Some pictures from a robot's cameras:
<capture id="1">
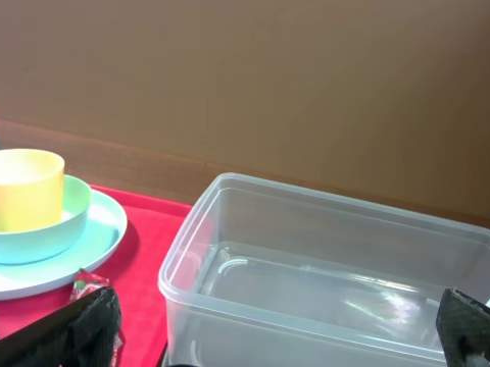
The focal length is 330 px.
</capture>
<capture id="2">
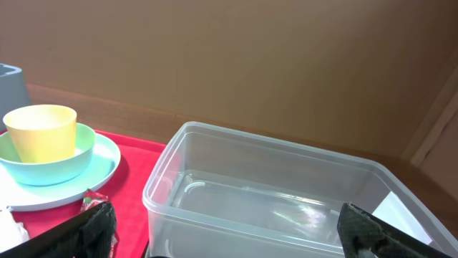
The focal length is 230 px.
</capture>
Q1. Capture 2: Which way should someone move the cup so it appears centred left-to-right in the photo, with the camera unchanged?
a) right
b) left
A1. a) right

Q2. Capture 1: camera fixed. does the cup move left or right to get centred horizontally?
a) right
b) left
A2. a) right

